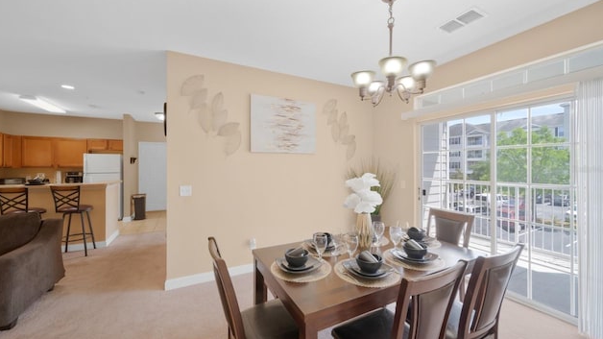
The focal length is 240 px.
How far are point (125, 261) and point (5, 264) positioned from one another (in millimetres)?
1621

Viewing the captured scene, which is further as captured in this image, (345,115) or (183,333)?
(345,115)

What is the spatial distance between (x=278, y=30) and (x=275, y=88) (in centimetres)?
103

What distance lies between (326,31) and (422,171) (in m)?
2.38

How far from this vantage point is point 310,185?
12.2ft

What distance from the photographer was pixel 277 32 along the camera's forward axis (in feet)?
7.96

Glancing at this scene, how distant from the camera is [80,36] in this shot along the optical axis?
252 cm

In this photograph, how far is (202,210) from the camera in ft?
9.78

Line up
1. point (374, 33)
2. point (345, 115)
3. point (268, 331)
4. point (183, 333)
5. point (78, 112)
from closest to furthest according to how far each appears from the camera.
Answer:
point (268, 331), point (183, 333), point (374, 33), point (345, 115), point (78, 112)

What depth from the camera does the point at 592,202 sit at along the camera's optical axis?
6.33 ft

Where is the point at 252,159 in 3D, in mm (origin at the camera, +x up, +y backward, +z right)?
(131, -3276, -670)

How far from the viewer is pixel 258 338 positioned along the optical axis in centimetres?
134

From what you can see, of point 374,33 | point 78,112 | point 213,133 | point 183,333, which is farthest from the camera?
point 78,112

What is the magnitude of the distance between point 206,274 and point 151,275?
0.79 metres

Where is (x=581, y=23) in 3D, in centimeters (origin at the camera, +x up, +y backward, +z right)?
(125, -207, 239)

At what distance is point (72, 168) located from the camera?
20.8ft

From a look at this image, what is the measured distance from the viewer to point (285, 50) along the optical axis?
9.16 ft

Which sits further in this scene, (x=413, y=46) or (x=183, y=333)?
(x=413, y=46)

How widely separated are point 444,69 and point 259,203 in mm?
3021

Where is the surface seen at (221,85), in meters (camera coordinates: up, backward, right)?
(1.05, -3.06, -1.01)

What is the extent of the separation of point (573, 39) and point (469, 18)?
2.93 feet

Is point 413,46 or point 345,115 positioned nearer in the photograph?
point 413,46

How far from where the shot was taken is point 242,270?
3217mm
